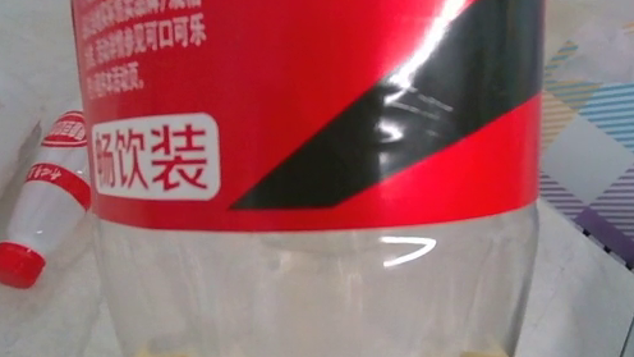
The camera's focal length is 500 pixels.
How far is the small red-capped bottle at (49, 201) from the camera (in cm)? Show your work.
Actual span ≈ 4.3 cm
Endpoints: (21, 189), (83, 217)
Apparent span = √((83 - 21)² + (217 - 189)²) = 68 px
Distance from the camera = focal length × actual span / apparent span = 500 × 4.3 / 68 = 31.6 cm
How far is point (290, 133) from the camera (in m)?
0.057
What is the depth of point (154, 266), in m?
0.065
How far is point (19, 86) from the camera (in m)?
0.345
